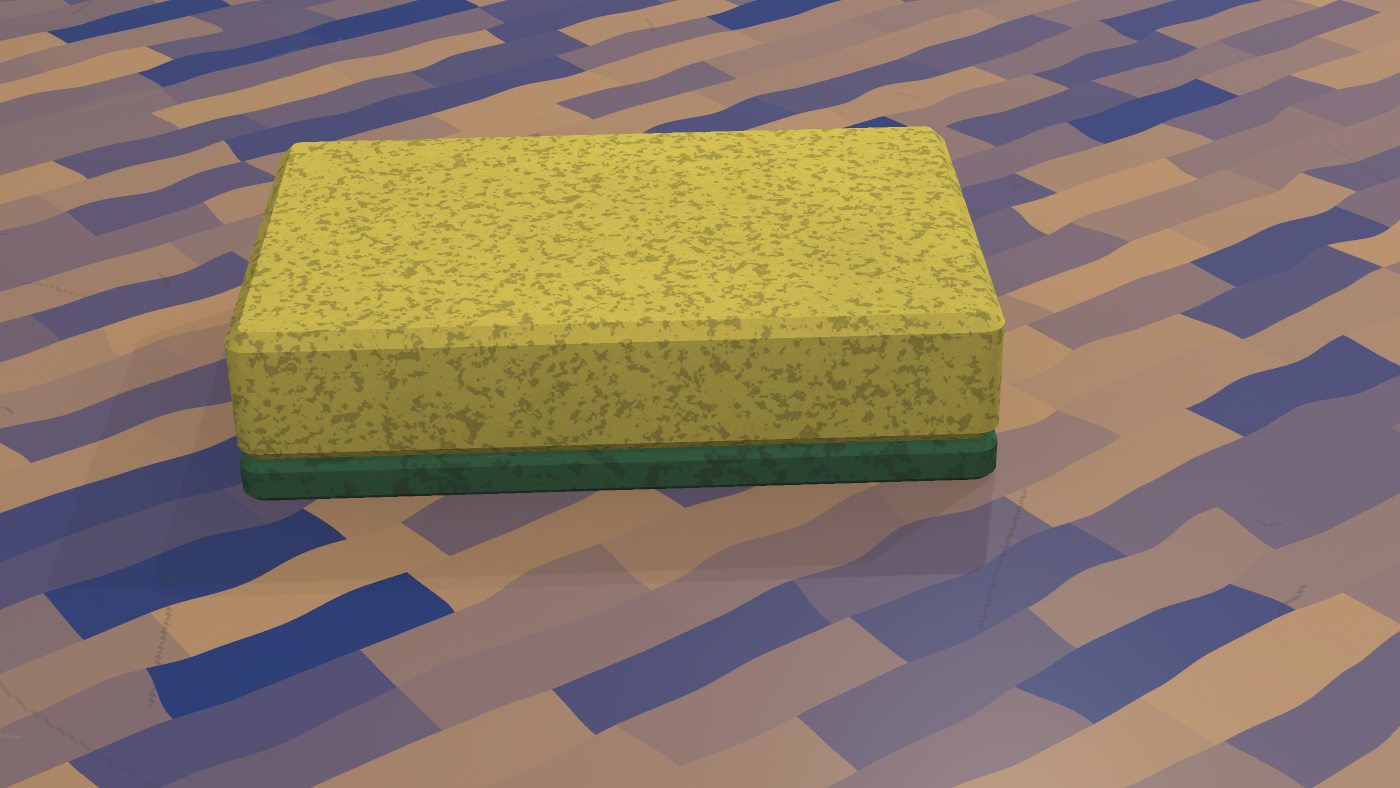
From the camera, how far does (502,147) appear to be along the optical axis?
352 millimetres

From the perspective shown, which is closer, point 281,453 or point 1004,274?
point 281,453

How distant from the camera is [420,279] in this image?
1.025 ft

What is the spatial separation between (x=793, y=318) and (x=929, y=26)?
18.4 centimetres

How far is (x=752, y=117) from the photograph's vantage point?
0.43m

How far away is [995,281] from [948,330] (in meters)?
0.07

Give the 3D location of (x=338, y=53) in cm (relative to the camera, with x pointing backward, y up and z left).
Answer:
(-45.9, 6.9, 7.3)

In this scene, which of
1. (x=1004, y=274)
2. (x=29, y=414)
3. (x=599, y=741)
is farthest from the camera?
(x=1004, y=274)

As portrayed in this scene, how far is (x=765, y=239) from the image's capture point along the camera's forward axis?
322 millimetres

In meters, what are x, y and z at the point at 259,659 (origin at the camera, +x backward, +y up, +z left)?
(-0.279, -0.033, 0.054)

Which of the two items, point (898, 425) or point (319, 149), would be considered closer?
point (898, 425)

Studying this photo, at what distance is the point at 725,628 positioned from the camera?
0.931 feet

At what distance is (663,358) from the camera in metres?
0.30

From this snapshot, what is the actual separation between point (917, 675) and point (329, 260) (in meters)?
0.10

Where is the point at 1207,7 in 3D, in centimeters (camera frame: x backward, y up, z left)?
(-47.7, 8.1, -10.7)

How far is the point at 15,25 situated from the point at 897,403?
25.3cm

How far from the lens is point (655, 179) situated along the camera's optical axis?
1.118 ft

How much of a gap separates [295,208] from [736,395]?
2.98 inches

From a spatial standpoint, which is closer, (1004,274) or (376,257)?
(376,257)

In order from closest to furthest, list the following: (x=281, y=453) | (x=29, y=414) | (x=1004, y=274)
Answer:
(x=281, y=453)
(x=29, y=414)
(x=1004, y=274)

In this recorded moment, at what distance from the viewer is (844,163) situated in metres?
0.34

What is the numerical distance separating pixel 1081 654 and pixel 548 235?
99 mm

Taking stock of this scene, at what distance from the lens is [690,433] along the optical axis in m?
0.31
